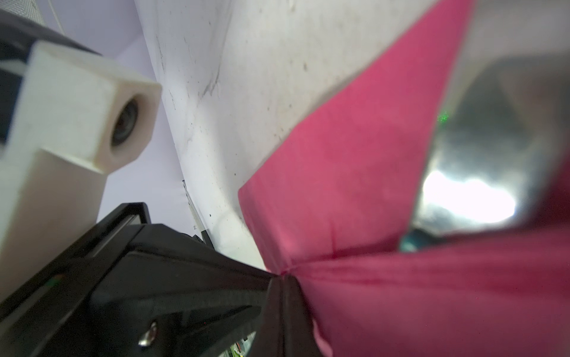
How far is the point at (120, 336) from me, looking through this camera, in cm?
7
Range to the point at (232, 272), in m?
0.10
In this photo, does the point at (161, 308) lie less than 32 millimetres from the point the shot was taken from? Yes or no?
No
